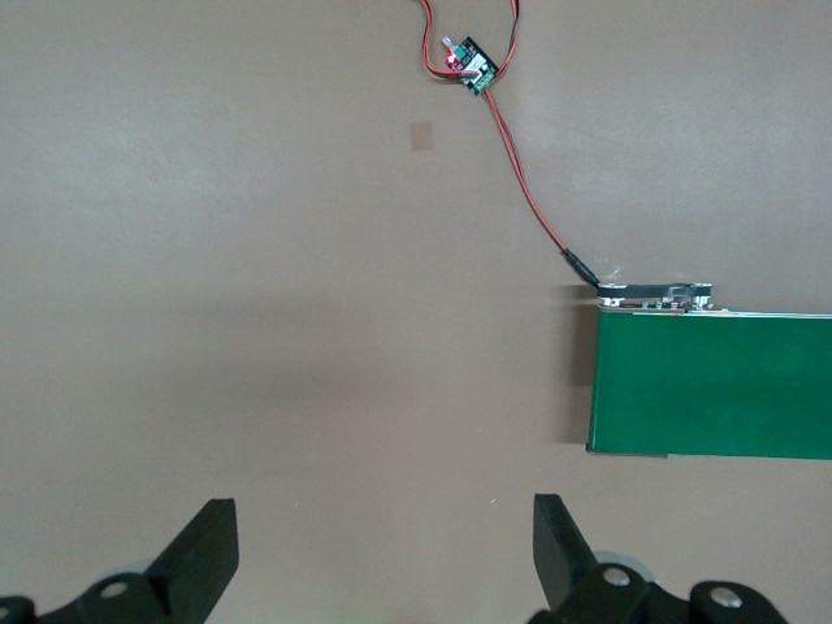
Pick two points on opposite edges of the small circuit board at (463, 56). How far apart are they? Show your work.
Real size ≈ 6.3 cm
Edge pixels: (447, 38), (488, 83)
Apparent size = √((488 - 447)² + (83 - 38)²) = 61 px
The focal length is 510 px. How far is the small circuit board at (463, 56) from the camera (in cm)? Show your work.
Distance = focal length × real size / apparent size = 510 × 6.3 / 61 = 52.7 cm
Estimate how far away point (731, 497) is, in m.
0.597
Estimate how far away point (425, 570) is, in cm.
64.5
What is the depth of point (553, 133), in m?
0.533
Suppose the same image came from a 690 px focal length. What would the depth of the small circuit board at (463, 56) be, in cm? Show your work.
Distance = focal length × real size / apparent size = 690 × 6.3 / 61 = 71.3 cm
